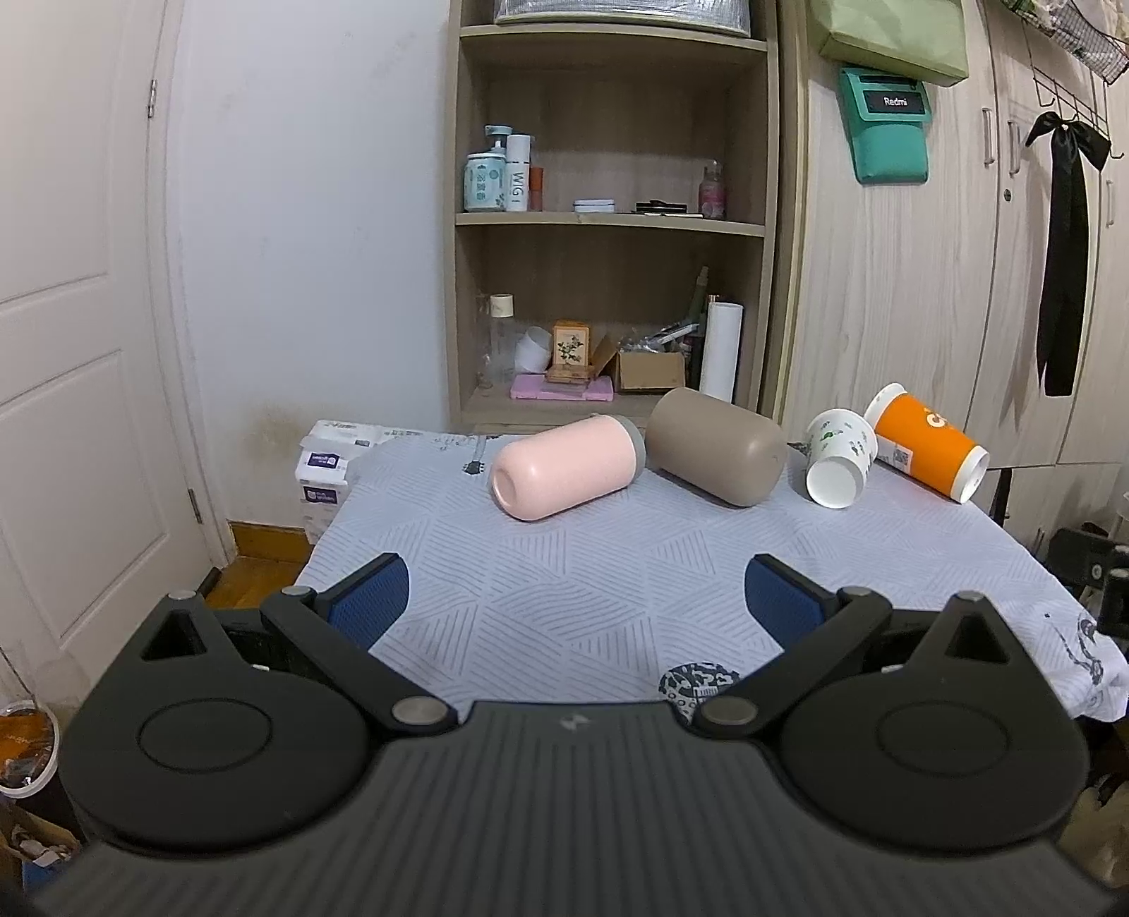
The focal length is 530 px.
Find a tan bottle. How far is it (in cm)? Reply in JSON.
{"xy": [719, 447], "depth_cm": 40.1}
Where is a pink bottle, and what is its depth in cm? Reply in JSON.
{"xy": [558, 469], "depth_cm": 37.7}
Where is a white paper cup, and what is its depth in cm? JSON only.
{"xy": [840, 441], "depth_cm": 41.3}
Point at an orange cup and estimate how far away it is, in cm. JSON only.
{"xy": [919, 441], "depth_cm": 44.3}
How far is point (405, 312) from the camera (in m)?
1.11
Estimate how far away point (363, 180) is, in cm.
99.4
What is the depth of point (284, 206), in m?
1.00
